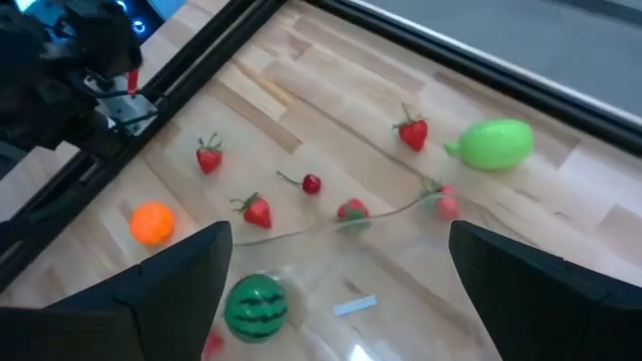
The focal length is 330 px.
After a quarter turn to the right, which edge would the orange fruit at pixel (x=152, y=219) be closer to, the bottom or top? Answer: top
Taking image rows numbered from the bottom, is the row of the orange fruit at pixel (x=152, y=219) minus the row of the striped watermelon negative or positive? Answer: positive
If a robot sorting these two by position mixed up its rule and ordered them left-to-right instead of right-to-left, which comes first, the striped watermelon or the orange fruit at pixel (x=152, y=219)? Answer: the orange fruit
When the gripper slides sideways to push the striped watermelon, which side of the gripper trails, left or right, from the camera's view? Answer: right
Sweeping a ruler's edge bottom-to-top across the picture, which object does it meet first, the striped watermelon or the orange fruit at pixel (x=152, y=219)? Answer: the striped watermelon
